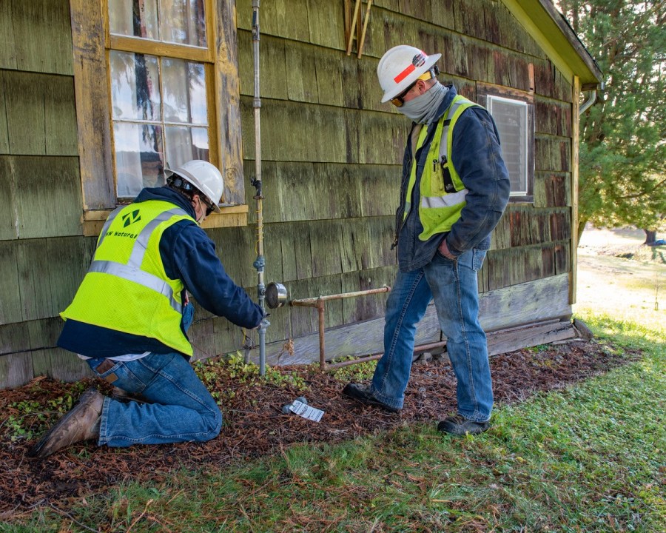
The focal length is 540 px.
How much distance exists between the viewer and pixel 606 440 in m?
3.48

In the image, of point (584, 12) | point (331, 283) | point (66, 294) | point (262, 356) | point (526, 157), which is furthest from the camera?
point (584, 12)

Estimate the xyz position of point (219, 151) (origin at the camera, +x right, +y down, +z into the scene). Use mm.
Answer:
(-725, -734, 3475)

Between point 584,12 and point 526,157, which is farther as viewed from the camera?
point 584,12

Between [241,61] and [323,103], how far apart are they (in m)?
0.73

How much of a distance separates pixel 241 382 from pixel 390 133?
2.41 m

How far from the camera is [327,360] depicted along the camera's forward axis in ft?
14.2

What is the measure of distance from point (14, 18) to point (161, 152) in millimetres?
983

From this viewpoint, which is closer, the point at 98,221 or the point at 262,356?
the point at 98,221

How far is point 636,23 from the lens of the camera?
35.9 feet

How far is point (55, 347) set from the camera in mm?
3121

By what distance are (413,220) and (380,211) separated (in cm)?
138

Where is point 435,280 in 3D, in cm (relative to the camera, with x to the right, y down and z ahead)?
(59, 8, 311)

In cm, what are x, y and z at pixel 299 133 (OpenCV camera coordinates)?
(-24, -96, 395)

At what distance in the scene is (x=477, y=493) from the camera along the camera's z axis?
8.33ft

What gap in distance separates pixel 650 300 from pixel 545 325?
21.1 feet

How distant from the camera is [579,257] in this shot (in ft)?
59.4

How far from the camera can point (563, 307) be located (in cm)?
687

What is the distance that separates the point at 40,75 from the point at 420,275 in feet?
7.72

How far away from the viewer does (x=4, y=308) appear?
2.90 metres

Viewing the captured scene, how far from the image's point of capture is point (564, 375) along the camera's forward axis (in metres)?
5.16

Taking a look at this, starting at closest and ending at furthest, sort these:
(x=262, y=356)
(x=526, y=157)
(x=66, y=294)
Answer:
(x=66, y=294) → (x=262, y=356) → (x=526, y=157)

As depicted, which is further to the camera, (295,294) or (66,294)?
(295,294)
